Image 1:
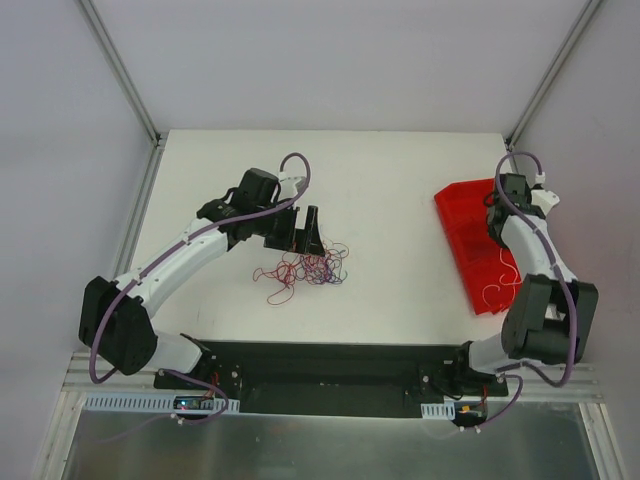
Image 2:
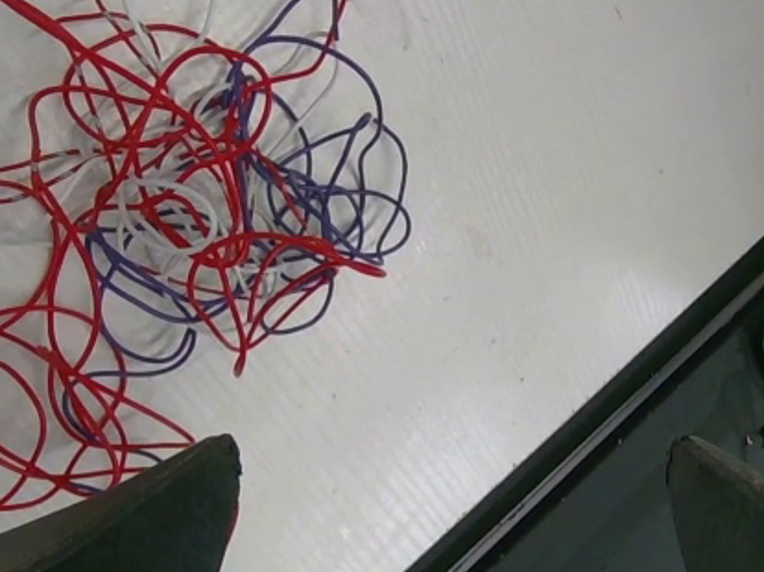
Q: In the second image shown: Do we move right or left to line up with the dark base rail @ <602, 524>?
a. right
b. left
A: a
